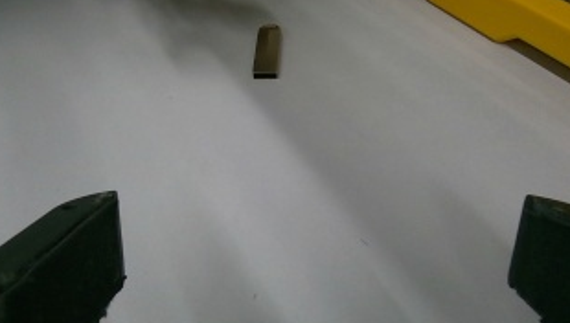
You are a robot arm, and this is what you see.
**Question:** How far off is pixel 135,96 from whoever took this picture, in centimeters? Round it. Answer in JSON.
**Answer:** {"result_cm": 20}

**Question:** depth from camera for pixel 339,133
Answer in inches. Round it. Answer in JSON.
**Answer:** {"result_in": 7}

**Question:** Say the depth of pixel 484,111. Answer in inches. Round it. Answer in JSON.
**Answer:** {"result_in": 7}

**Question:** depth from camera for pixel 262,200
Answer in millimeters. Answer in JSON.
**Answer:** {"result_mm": 159}

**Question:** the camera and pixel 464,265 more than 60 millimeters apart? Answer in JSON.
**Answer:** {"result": true}

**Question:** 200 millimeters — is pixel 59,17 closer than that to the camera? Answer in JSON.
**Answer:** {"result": false}

